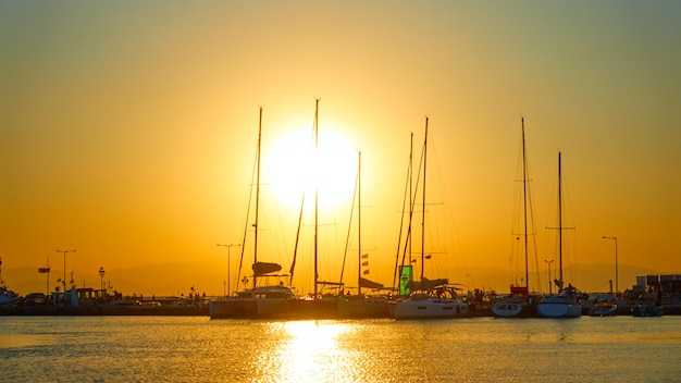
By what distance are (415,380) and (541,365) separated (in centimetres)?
1165

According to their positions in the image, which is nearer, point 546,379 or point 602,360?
point 546,379

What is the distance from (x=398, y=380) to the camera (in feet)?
190

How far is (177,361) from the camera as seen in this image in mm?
69562

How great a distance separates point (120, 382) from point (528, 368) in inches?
1005

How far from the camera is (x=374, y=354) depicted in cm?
7338

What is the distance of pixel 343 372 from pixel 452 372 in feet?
22.2

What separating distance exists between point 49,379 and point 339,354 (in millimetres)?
22381

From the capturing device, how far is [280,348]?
78625 mm

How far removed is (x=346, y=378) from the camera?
194ft

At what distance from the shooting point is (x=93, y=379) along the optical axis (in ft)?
194

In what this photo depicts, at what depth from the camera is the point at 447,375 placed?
59.7 m

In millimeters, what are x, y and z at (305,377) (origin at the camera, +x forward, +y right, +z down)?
(59938, -2142, 11239)

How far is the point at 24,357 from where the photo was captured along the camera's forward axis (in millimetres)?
73438

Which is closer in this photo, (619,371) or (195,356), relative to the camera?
(619,371)

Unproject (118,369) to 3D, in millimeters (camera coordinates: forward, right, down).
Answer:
(64625, -14535, 11621)

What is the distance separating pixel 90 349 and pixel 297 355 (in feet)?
59.5

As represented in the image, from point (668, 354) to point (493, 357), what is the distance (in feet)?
43.9

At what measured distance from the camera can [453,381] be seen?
5712 cm

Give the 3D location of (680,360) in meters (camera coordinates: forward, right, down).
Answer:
(67.31, 23.13, 11.51)

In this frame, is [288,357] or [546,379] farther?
[288,357]
